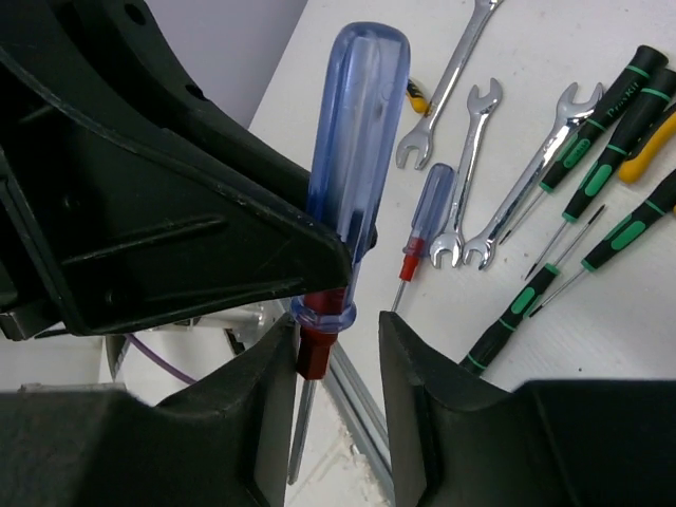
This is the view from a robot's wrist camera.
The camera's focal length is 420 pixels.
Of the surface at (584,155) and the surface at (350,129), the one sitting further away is the surface at (584,155).
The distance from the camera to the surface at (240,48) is 24 in.
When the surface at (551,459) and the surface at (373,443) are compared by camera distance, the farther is the surface at (373,443).
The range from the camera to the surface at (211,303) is 5 in.
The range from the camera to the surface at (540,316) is 11 in.
